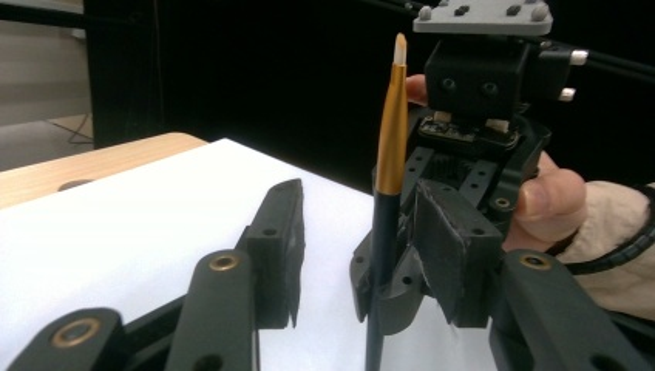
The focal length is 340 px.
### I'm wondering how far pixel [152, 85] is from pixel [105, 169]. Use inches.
The distance separating pixel [105, 169] and pixel [152, 85] is roughly 40.7 inches.

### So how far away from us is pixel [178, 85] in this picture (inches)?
In camera coordinates, pixel [178, 85] has a depth of 54.1 inches.

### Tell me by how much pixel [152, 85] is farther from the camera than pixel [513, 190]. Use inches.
Seen from the camera, pixel [152, 85] lies further off than pixel [513, 190] by about 46.5 inches.

